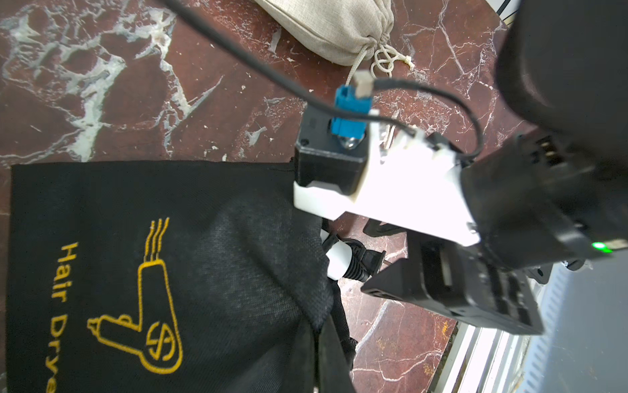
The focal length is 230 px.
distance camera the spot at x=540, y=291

Roughly 0.307 metres.

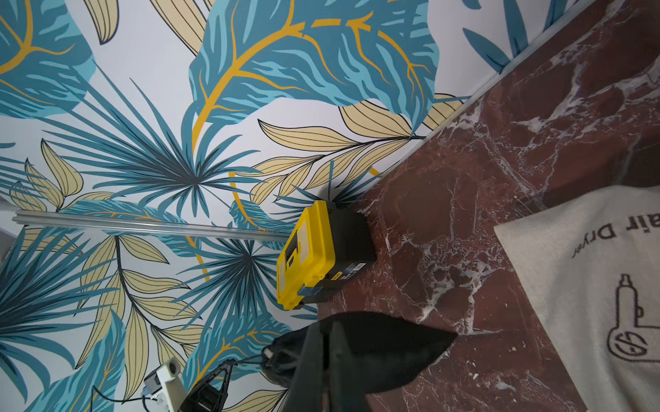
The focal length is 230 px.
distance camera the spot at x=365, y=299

Roughly 0.625 metres.

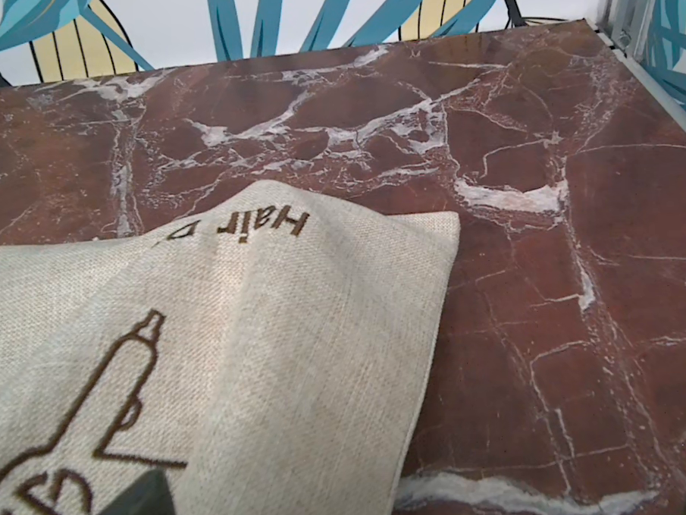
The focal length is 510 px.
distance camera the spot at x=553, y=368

Roughly 0.213 metres.

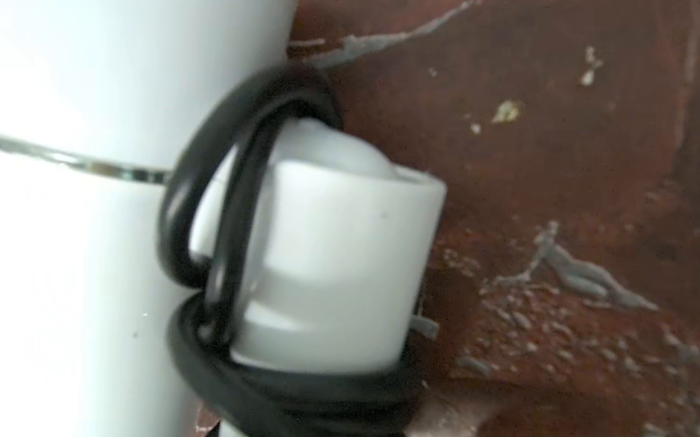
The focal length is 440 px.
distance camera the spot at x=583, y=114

Roughly 0.089 metres.

